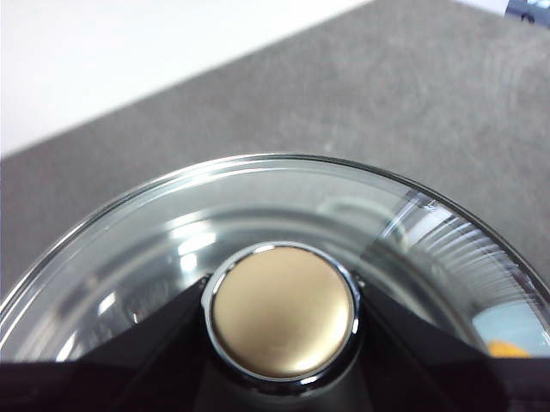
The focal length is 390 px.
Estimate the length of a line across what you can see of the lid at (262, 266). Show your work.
True span ~ 20.3 cm
Edge pixels: (35, 266), (528, 266)
Span in pixels = 528 - 35 = 493 px
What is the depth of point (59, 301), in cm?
15.9
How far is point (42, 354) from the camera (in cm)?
14.9
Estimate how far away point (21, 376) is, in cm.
5.5
